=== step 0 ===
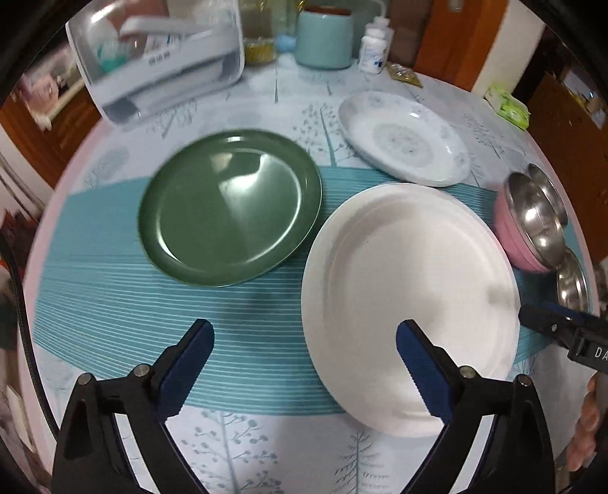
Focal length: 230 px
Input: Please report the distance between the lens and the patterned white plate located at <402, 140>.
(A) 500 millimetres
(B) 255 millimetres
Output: B
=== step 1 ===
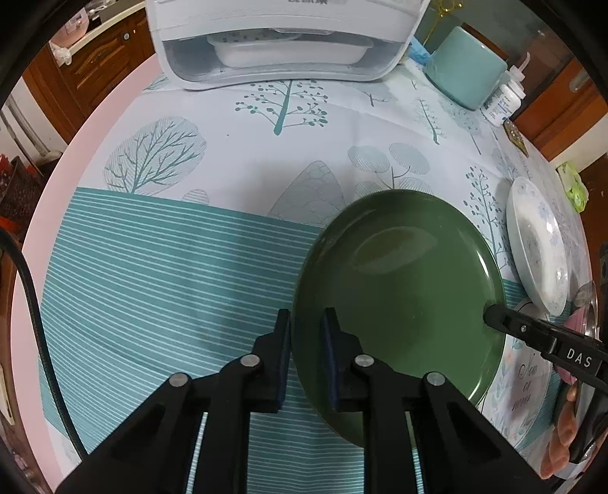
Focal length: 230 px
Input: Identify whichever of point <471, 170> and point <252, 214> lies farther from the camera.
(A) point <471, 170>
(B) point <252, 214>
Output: A
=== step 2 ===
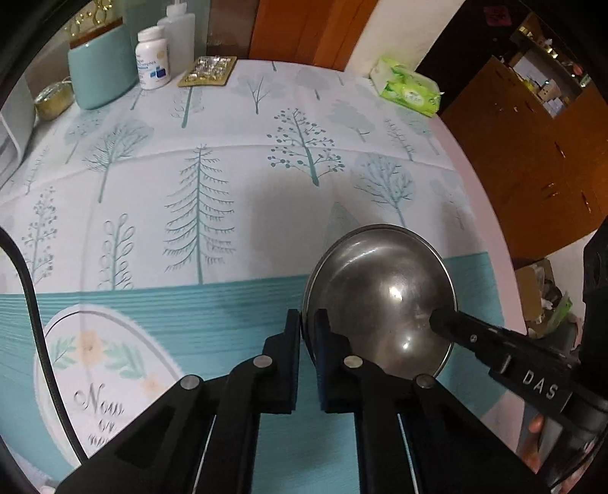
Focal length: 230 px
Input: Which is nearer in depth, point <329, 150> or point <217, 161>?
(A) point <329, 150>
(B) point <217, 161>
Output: B
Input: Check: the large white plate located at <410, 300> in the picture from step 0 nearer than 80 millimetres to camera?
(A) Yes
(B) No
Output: B
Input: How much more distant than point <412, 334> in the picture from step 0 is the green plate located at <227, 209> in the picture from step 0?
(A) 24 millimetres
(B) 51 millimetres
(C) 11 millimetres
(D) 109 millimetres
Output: D
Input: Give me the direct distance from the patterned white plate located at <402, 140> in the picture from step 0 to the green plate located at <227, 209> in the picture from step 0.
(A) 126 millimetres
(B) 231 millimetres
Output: B
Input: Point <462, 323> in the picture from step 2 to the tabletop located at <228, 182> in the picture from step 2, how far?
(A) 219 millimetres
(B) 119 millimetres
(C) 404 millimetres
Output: A
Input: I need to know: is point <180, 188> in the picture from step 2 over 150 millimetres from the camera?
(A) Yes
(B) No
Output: A
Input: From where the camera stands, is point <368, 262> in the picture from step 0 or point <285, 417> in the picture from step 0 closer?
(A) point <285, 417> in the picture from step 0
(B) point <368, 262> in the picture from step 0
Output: A
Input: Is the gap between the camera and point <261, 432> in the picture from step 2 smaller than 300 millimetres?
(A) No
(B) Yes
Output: B
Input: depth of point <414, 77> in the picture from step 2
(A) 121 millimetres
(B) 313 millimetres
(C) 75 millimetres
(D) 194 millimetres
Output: B
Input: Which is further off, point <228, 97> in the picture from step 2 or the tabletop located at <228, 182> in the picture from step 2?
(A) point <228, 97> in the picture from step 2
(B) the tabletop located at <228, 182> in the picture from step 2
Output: A
